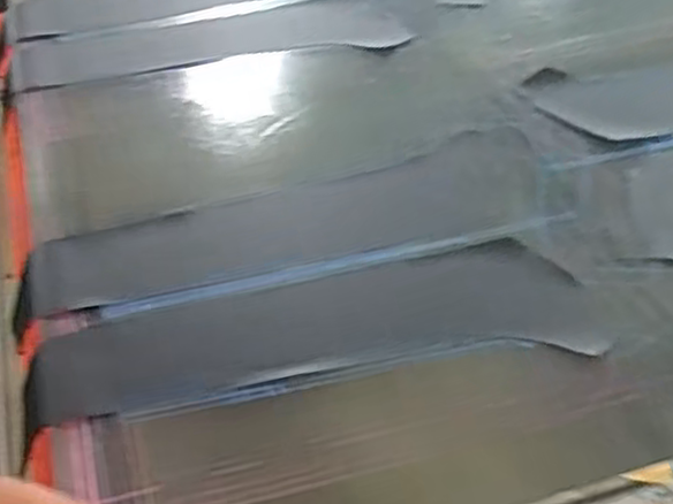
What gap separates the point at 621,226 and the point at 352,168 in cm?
28.5

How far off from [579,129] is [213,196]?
430 mm

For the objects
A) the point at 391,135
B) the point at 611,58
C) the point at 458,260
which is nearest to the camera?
the point at 458,260

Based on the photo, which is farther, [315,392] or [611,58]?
[611,58]

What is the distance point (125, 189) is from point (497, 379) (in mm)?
430

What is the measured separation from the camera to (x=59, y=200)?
32.70 inches

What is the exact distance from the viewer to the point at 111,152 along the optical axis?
0.898m

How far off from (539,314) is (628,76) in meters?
0.415

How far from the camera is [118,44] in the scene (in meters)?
1.055

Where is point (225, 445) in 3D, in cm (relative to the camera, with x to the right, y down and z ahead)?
(-9.3, 15.9, 65.6)

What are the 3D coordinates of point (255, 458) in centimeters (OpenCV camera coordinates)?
(-6.8, 16.8, 65.2)

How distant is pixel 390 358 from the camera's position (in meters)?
0.730

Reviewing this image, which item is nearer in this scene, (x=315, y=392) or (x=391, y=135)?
(x=315, y=392)

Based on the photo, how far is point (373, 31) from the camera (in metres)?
1.105

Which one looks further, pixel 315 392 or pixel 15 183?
pixel 15 183

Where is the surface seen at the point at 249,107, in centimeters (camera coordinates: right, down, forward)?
(-10.9, -17.7, 97.8)

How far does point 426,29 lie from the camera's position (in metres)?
1.125

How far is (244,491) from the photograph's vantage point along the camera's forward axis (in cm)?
63.6

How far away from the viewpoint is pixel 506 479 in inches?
26.42

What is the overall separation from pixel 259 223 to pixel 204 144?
14.2cm

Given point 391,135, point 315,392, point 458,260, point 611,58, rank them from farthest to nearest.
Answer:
1. point 611,58
2. point 391,135
3. point 458,260
4. point 315,392

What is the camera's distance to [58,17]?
1122 mm

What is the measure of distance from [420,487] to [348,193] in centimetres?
34.5
